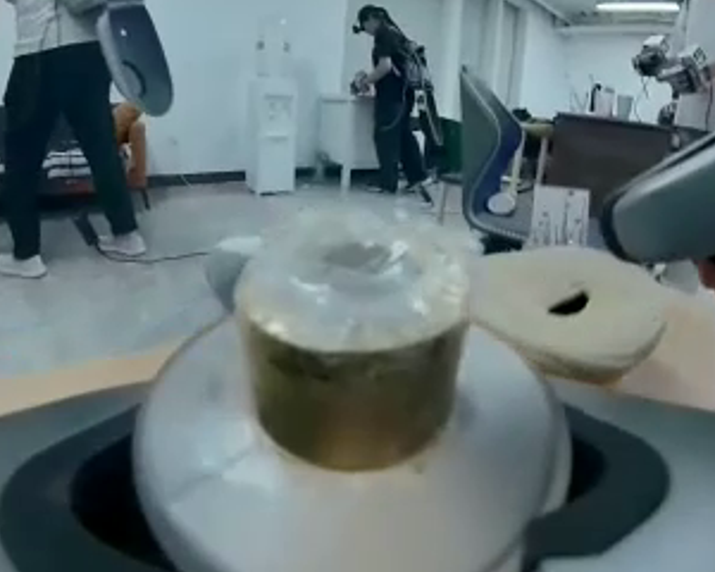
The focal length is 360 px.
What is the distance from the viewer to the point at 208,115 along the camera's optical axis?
2.563m

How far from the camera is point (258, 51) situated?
2.188 metres

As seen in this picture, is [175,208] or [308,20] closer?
[175,208]

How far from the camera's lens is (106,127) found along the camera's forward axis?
1.150 metres

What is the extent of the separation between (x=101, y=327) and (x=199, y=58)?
2361 mm

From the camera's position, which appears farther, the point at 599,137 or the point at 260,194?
the point at 260,194

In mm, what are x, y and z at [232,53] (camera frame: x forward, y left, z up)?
(2428, 1049, 1876)

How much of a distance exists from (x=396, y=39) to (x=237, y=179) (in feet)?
6.044

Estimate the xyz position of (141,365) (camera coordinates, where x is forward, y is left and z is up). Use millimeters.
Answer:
(307, 196, -81)

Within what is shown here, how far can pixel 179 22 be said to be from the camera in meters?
2.073

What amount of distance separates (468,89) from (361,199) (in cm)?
209.0

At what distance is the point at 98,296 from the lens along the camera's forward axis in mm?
1150

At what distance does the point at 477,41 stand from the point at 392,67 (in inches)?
112.79

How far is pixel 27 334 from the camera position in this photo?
893mm

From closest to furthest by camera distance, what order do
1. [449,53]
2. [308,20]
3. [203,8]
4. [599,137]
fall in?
[599,137] < [203,8] < [308,20] < [449,53]

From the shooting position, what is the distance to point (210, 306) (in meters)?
1.228

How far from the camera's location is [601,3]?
12.113 feet

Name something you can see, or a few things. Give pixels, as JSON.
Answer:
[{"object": "container", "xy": [349, 349]}]
